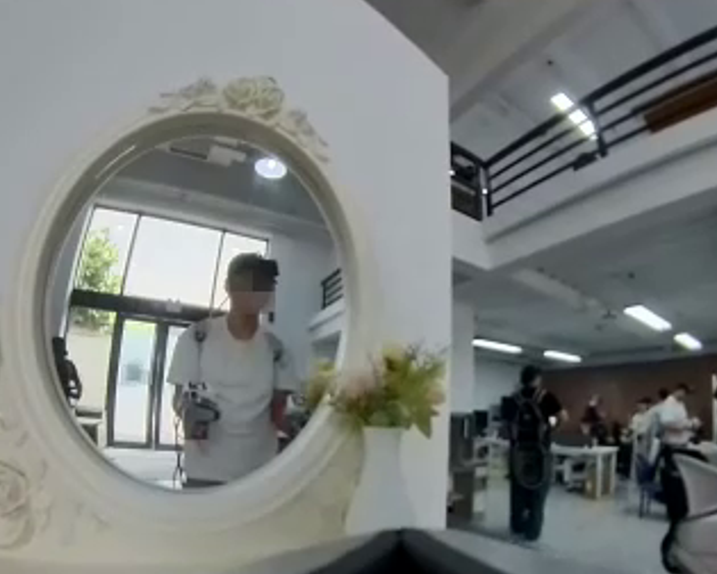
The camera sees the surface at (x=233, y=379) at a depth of 54.8 centimeters.
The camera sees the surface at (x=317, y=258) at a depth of 66.9 centimeters.
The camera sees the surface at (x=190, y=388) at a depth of 51.6 centimeters.
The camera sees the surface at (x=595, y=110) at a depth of 293.2 centimeters.
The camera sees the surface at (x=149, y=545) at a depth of 38.9 centimeters.
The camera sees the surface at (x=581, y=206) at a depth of 267.4 centimeters.
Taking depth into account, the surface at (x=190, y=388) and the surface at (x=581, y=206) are 319.4 centimeters apart.
